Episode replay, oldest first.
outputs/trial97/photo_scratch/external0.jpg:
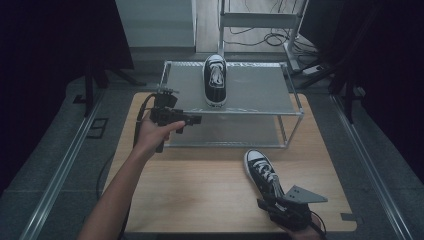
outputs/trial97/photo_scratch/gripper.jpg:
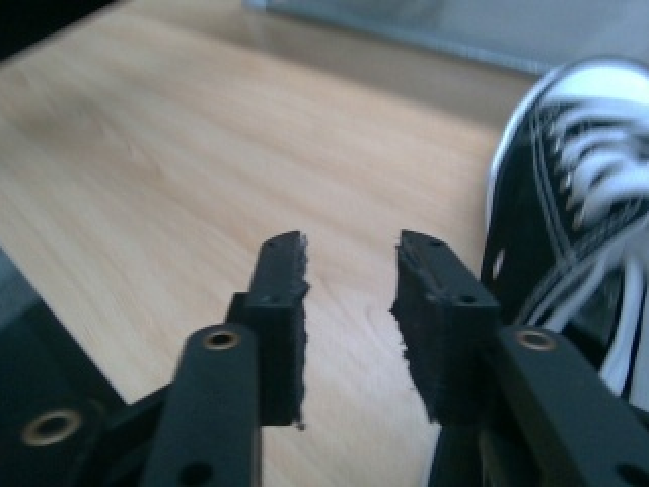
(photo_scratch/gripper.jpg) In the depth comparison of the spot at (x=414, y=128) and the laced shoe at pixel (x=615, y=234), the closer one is the laced shoe at pixel (x=615, y=234).
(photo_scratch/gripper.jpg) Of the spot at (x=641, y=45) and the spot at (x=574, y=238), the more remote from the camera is the spot at (x=641, y=45).
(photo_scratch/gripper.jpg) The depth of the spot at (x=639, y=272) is 5in.
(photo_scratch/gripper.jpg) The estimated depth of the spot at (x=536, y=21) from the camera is 13in.
